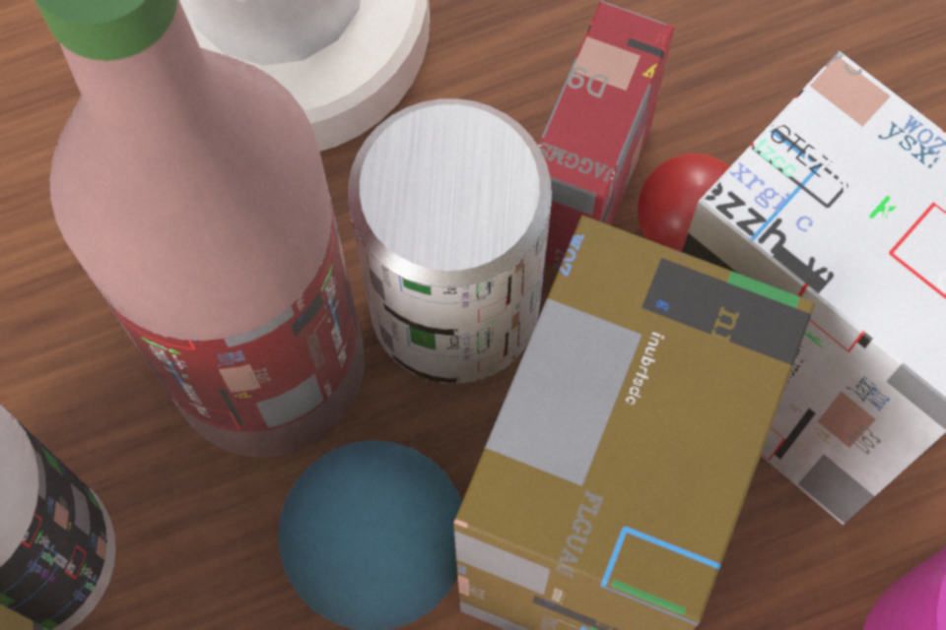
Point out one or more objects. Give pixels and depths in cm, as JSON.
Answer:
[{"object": "can", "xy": [451, 237], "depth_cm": 52.2}, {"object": "box", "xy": [625, 440], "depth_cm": 45.0}]

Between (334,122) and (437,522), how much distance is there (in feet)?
0.567

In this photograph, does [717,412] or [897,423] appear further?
[897,423]

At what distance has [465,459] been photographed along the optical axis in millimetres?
624

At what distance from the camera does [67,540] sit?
1.789ft

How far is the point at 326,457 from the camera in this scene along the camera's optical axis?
22.58 inches

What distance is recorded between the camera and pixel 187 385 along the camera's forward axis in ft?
1.762

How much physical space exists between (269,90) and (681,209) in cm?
21.3

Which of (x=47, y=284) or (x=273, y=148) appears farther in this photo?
(x=47, y=284)

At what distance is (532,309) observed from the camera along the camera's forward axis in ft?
1.962

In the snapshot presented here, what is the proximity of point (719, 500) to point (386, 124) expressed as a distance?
0.174 metres

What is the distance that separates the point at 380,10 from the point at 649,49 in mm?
120

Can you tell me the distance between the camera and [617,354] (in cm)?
45.8

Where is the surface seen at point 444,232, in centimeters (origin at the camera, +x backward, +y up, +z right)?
(-52.3, 2.6, -0.9)

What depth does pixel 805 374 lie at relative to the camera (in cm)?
52.6

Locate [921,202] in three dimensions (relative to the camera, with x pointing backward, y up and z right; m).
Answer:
(-0.481, 0.033, 0.132)

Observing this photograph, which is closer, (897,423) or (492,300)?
(897,423)

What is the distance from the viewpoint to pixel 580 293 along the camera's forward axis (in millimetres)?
463
